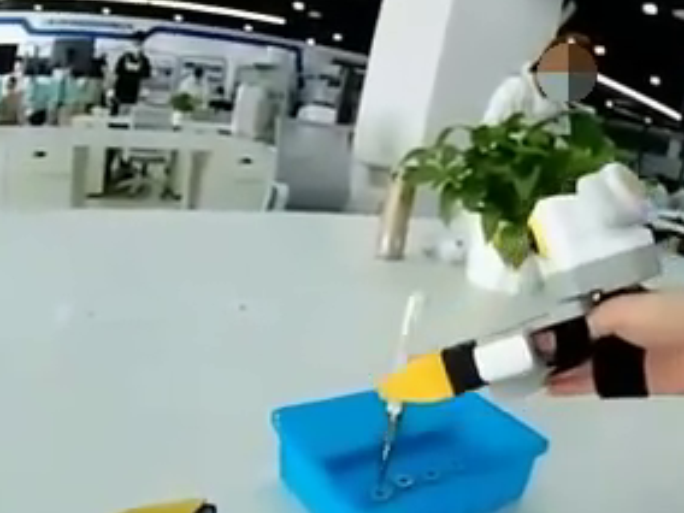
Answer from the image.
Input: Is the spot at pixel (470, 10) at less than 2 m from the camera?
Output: no
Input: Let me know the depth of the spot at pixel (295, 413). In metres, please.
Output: around 0.352 m
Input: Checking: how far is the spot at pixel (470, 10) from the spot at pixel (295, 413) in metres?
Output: around 3.227 m
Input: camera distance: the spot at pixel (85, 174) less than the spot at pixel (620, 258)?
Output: no
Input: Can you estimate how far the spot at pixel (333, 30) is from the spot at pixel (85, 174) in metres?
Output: around 3.414 m
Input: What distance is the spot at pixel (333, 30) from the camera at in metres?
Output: around 5.280 m
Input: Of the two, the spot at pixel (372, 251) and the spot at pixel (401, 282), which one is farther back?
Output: the spot at pixel (372, 251)
